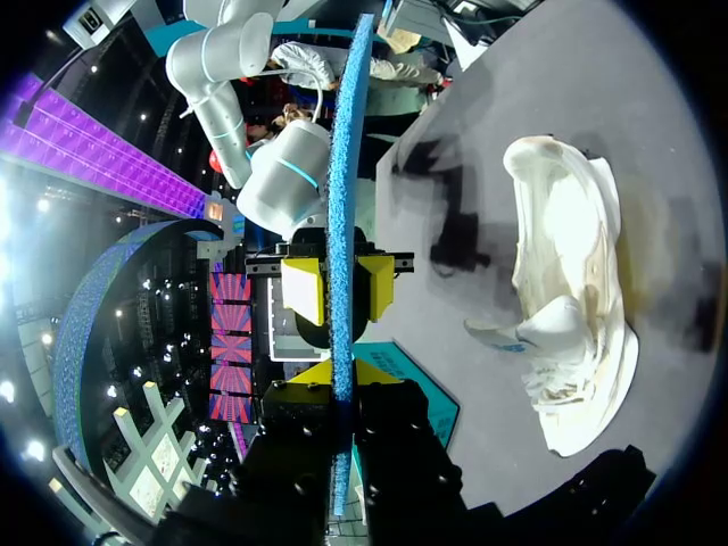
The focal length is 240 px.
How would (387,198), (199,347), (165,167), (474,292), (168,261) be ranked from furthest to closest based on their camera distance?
1. (199,347)
2. (168,261)
3. (165,167)
4. (387,198)
5. (474,292)

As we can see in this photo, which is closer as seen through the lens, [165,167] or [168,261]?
[165,167]

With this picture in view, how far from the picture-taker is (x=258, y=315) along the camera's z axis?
6.711m

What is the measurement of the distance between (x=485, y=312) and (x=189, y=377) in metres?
7.688

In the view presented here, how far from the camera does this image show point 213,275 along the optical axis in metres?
6.323

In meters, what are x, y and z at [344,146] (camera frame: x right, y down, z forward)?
(-0.003, -0.037, 0.065)

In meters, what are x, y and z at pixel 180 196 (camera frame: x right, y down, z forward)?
(-4.753, -2.059, 5.019)

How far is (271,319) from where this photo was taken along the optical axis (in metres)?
6.824

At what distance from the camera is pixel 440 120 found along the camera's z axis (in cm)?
41.9

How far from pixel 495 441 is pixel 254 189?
51.5cm

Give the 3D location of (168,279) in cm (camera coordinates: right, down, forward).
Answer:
(-493.6, 18.6, 496.5)

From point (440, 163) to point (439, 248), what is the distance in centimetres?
18.0

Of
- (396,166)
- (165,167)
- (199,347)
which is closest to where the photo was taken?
(396,166)

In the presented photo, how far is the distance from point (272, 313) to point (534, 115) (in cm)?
729.2

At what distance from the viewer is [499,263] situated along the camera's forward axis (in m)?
0.298

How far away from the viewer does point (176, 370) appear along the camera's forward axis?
4847 millimetres

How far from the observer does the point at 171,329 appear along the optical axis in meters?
4.915

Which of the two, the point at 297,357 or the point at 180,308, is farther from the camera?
the point at 297,357

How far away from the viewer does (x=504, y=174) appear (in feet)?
0.900

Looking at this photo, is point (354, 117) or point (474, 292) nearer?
point (354, 117)

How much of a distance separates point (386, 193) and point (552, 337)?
2.517 ft

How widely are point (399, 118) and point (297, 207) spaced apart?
6.671 ft

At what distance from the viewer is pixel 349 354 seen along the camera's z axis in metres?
0.080
